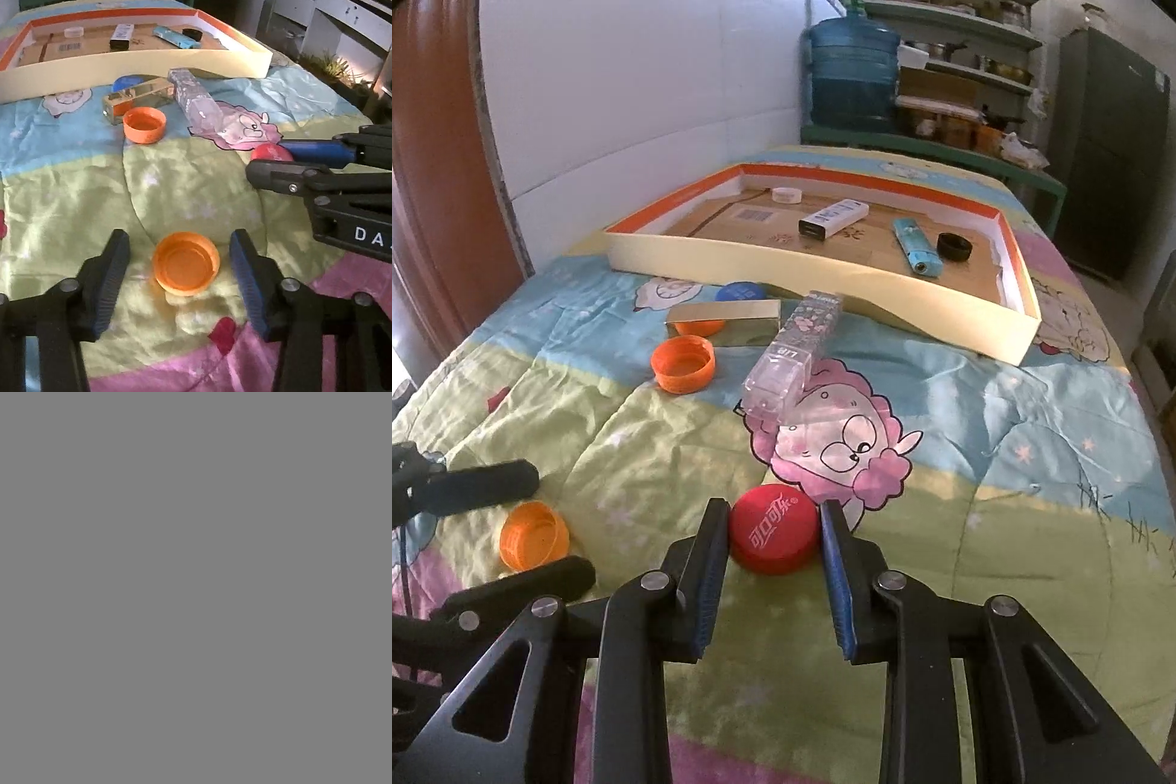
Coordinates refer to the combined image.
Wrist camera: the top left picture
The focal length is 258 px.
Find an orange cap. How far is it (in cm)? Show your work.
Location: (186, 262)
Opposite edges: (153, 252), (217, 275)
Size in pixels = √((217 − 153)² + (275 − 252)²) = 68 px
True size ≈ 3.0 cm
Distance from the camera = focal length × true size / size in pixels = 258 × 3.0 / 68 = 11.4 cm
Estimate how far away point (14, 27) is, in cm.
42.1
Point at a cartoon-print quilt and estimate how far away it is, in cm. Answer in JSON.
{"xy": [50, 195], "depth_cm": 13.8}
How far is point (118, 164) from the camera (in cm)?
16.2
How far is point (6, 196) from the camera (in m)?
0.131
